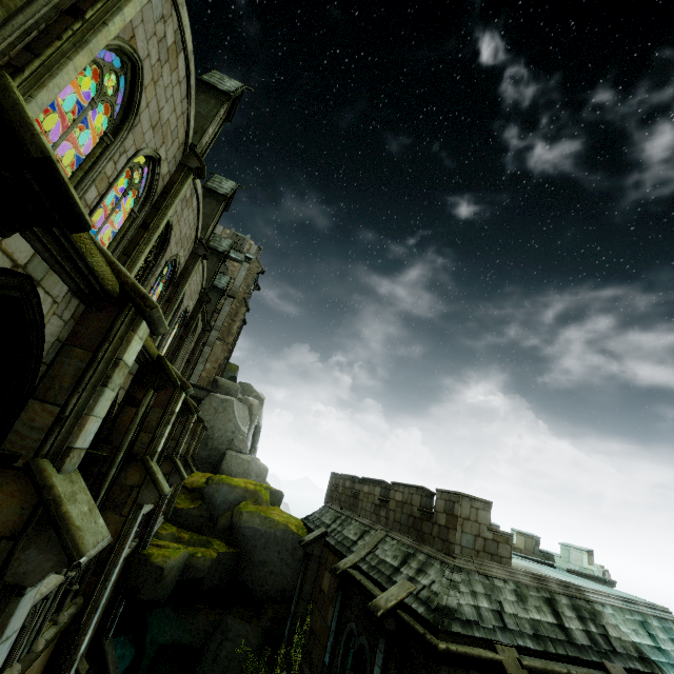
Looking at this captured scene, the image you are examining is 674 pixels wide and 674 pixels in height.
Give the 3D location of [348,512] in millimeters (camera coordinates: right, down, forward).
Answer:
(622, 9870, 18969)

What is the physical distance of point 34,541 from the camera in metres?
3.45

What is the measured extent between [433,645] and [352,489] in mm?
11739

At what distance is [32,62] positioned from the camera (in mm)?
5168

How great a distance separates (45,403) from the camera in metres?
3.86

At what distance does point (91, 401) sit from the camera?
4117 mm

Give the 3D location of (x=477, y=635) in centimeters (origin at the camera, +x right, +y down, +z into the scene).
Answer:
(363, 771, 870)

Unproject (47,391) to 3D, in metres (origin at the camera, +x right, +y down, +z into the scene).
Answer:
(-3.35, 0.63, 3.91)

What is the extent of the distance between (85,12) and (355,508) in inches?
799

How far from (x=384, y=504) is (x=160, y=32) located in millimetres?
18272

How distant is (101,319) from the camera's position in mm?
4316

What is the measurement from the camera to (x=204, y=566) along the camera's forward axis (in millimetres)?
16219

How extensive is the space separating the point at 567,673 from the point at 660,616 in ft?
21.0

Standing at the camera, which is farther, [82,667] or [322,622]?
[322,622]

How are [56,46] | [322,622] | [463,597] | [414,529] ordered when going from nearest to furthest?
[56,46]
[463,597]
[414,529]
[322,622]

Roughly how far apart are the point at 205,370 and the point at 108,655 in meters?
20.7

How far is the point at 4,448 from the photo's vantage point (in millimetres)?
3631

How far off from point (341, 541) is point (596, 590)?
9878 mm

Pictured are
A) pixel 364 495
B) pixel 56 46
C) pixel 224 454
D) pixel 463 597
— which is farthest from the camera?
pixel 224 454

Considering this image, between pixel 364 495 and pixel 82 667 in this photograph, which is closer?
pixel 82 667

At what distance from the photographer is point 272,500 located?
23.3m

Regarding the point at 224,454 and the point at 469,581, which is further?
the point at 224,454

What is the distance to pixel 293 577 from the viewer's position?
736 inches
